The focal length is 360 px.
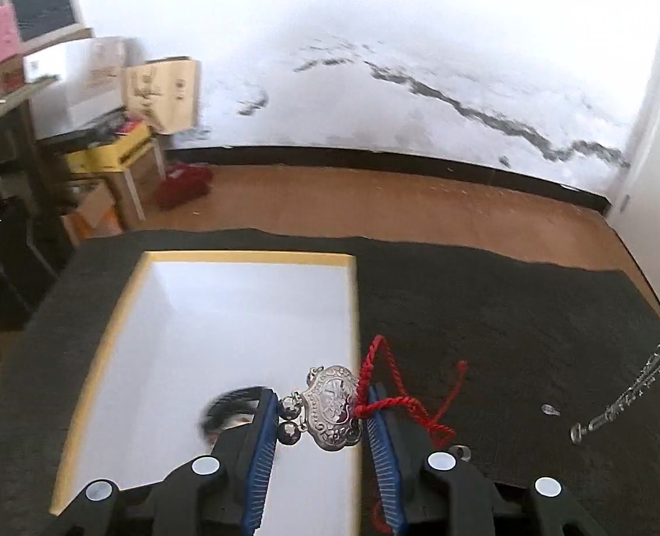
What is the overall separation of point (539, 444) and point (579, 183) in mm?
1823

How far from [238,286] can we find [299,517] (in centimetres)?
27.0

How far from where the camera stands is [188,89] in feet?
4.376

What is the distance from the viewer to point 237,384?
380 millimetres

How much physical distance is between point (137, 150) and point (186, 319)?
105.5cm

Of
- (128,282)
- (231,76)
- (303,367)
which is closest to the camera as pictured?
(303,367)

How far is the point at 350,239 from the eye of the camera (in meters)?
0.587

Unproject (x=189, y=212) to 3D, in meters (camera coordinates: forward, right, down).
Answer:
(1.400, -0.582, -0.242)

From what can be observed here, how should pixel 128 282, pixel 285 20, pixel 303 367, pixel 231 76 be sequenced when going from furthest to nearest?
1. pixel 231 76
2. pixel 285 20
3. pixel 128 282
4. pixel 303 367

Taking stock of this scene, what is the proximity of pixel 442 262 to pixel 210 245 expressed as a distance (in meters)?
0.377

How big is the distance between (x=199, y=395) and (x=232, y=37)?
4.843 ft

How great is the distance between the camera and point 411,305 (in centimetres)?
48.2

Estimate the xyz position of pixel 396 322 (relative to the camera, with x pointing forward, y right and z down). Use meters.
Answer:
(0.460, 0.087, 0.070)

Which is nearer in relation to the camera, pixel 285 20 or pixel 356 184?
pixel 285 20

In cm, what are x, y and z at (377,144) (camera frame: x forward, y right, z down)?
(159.9, 22.1, -58.2)

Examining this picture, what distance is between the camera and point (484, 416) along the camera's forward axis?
0.362m

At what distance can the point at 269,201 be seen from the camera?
1461 millimetres

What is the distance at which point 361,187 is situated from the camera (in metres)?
1.567

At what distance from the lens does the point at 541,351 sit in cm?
43.1

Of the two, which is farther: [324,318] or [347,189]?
[347,189]

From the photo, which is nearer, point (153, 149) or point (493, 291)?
point (493, 291)

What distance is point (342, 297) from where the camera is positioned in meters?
0.429

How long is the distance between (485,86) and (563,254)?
819mm
